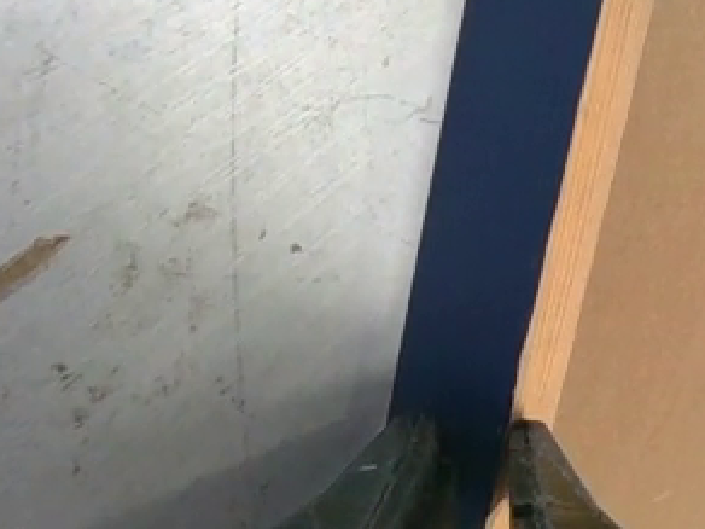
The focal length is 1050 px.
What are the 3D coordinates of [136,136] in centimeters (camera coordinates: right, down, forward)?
(-2.0, -1.2, 10.5)

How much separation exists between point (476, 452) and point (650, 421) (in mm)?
95

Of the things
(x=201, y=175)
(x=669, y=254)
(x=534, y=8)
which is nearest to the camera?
(x=201, y=175)

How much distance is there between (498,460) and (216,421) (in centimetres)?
3.9

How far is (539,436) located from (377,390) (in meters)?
0.031

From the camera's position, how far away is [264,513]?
13.9 cm

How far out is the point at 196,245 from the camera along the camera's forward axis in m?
0.116

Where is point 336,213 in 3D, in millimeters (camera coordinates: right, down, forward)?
(-1, -6, 132)

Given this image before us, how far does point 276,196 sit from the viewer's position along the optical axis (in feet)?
0.402

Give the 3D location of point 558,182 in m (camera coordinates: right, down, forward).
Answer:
(0.027, -0.011, 0.133)

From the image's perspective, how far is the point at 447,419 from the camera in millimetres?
147

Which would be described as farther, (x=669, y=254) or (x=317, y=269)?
(x=669, y=254)

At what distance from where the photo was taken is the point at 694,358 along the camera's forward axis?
0.769ft

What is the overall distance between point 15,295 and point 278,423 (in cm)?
4.5

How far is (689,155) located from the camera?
195 mm

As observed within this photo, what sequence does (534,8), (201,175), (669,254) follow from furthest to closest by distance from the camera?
1. (669,254)
2. (534,8)
3. (201,175)

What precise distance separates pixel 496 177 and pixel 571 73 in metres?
0.017

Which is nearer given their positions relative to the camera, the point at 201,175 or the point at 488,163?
the point at 201,175

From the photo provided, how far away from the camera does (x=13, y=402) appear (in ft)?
0.339

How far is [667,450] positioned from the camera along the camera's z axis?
23.8cm

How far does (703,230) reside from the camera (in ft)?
0.703
